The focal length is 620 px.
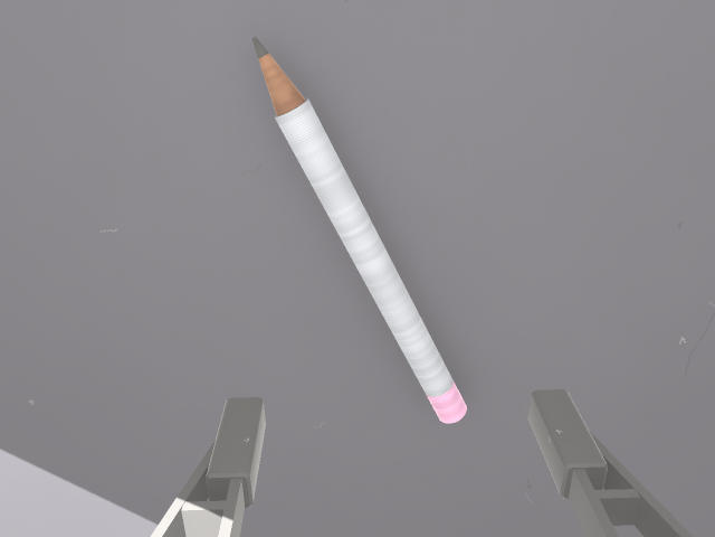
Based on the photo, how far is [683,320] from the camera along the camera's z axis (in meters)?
0.185

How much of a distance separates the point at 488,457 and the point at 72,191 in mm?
153

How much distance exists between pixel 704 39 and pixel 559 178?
4.6 centimetres

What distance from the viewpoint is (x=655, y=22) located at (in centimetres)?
14.7

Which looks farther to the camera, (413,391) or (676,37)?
(413,391)

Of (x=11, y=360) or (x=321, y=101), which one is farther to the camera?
(x=11, y=360)

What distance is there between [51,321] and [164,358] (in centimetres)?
3.4

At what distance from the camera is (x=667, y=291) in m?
0.181

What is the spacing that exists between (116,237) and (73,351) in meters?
0.043

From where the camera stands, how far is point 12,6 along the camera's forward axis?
0.474 ft

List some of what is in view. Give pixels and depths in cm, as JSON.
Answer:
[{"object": "pen", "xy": [360, 237], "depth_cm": 16.2}]

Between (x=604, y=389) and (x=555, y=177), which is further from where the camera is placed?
(x=604, y=389)

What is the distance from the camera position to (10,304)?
18.1 cm

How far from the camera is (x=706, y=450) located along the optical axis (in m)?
0.209

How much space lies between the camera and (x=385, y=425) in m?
0.203

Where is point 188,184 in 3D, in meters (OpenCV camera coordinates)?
(-0.045, -0.022, 0.164)

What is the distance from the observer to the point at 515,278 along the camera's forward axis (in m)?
0.178

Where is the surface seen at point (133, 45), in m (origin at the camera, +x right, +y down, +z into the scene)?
(-0.054, -0.053, 0.149)
